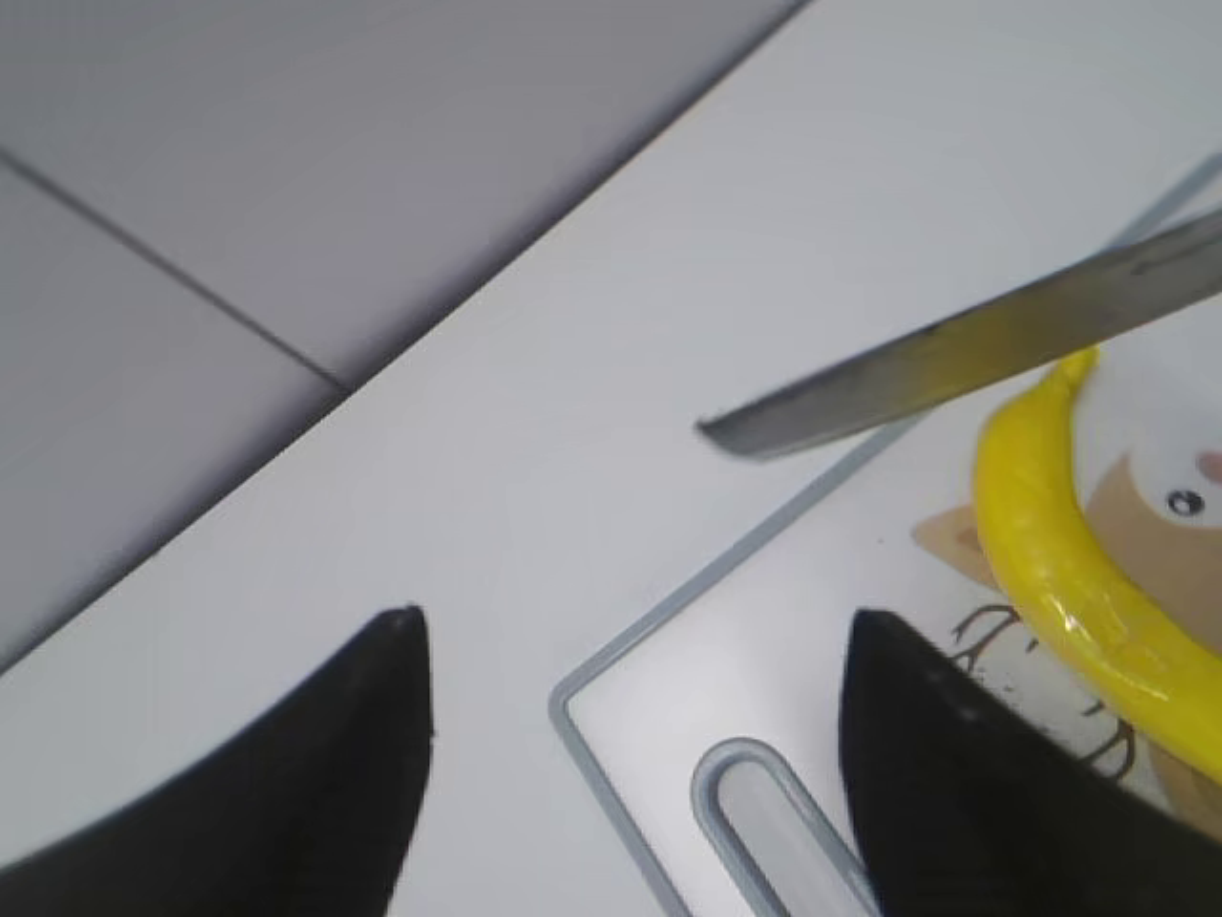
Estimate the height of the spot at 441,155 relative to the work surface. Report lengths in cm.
6.6 centimetres
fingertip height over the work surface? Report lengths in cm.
25.8 centimetres
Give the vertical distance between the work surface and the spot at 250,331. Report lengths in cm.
5.7 centimetres
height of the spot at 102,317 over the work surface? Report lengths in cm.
11.3 centimetres
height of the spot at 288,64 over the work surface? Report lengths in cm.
14.6 centimetres
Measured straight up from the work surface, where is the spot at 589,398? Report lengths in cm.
0.0 centimetres
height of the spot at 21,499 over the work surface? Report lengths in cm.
6.8 centimetres
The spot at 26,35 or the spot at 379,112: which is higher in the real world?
The spot at 26,35
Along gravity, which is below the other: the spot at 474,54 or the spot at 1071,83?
The spot at 1071,83
